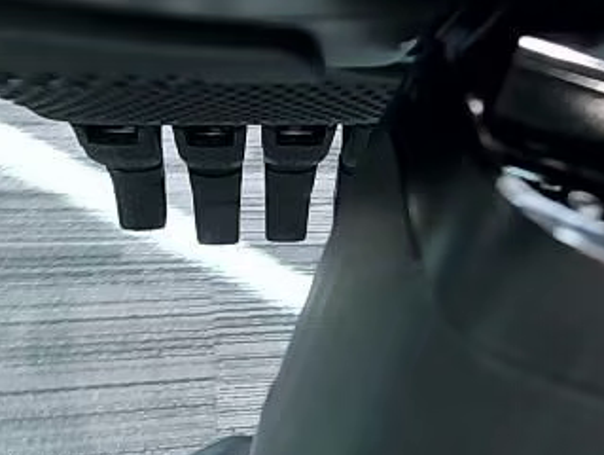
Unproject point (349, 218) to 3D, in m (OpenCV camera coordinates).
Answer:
(0.006, -0.001, 0.077)

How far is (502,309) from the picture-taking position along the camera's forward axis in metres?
0.061

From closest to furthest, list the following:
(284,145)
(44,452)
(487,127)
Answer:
(487,127) < (284,145) < (44,452)

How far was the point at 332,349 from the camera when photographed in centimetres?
7.8

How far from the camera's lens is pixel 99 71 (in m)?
0.069

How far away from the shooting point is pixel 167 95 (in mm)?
84

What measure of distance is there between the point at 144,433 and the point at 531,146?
1.905ft

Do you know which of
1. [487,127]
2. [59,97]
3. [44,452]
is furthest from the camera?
[44,452]

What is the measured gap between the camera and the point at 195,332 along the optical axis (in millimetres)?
598

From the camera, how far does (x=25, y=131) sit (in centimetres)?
60.4

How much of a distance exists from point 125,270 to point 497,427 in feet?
1.869

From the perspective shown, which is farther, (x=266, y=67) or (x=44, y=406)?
(x=44, y=406)

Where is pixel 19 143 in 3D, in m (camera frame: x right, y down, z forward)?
(-0.304, -0.091, 0.601)

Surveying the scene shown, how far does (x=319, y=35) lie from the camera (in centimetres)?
6.3

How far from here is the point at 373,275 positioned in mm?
71

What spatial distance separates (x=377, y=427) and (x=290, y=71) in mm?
46

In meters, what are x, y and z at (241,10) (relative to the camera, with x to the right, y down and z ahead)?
(-0.006, -0.023, 0.058)

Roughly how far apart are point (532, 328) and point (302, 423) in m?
0.039

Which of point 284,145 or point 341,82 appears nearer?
point 341,82

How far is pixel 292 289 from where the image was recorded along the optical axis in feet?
2.044

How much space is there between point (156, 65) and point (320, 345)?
1.68 inches

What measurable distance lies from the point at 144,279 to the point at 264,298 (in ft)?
0.416

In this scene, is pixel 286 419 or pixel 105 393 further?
pixel 105 393
